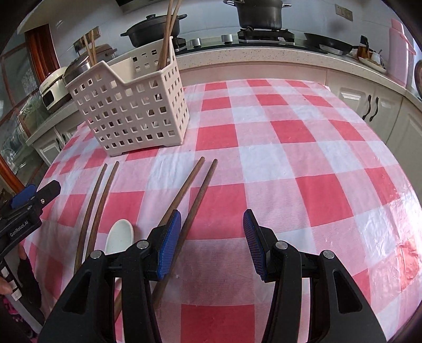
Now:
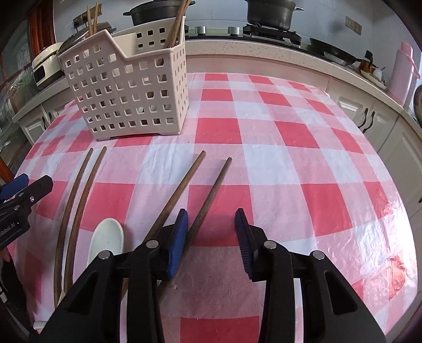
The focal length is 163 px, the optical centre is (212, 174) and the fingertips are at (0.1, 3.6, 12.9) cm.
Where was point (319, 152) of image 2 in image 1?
[315, 145]
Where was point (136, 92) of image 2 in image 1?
[138, 111]
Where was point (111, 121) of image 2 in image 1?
[121, 138]
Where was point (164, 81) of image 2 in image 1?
[160, 99]
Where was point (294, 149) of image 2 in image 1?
[289, 145]
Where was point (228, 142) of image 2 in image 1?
[225, 147]
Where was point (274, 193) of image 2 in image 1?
[268, 188]
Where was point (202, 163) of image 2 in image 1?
[202, 168]
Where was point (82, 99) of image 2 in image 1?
[93, 121]
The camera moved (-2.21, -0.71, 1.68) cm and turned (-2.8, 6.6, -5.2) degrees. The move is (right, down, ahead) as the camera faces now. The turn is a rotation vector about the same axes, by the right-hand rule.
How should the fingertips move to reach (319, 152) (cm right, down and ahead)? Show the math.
Same point in image 1: (315, 145)
Lens distortion: too large to triangulate
Estimated depth ≈ 18.3 cm
Right of the camera ≈ 14.4 cm
Down from the camera ≈ -2.9 cm
From the fingertips = (right, down, depth) - fingertips = (14.4, -2.9, 18.3) - (0.1, 3.6, 12.9) = (14.3, -6.5, 5.4) cm
Is that point where the fingertips would close? no
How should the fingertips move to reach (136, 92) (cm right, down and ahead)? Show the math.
Same point in image 1: (138, 111)
Lens distortion: too large to triangulate
Estimated depth ≈ 14.8 cm
Right of the camera ≈ -8.3 cm
Down from the camera ≈ -9.0 cm
From the fingertips = (right, down, depth) - fingertips = (-8.3, -9.0, 14.8) - (0.1, 3.6, 12.9) = (-8.4, -12.6, 1.9) cm
Is that point where the fingertips would close? no
